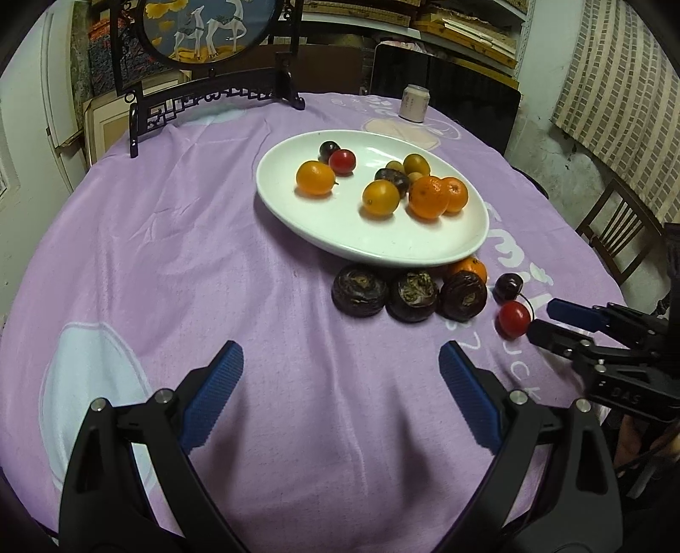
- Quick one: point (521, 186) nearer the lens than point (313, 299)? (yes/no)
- No.
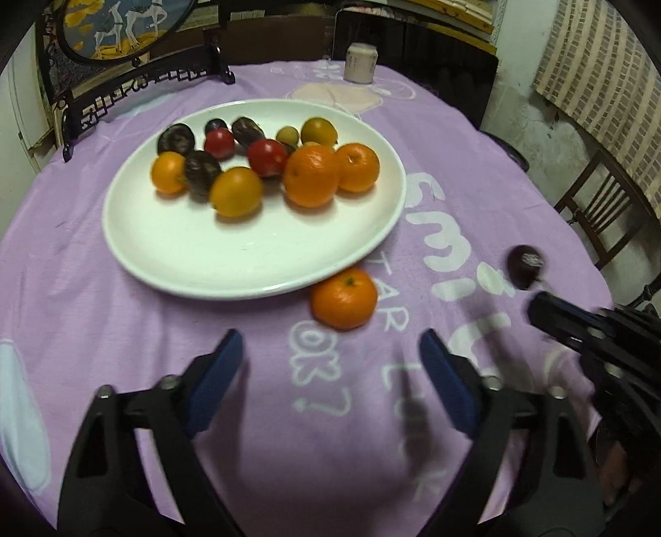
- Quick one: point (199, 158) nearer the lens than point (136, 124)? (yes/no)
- Yes.
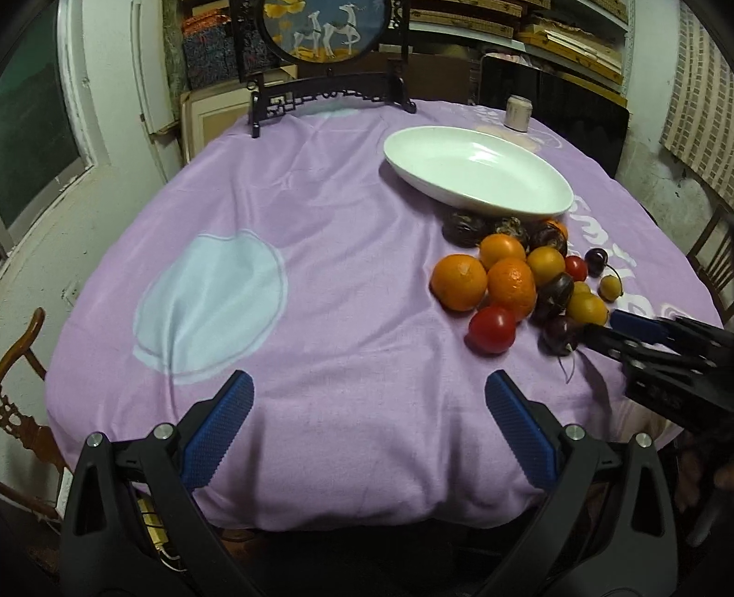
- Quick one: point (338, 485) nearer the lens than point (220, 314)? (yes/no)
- Yes.
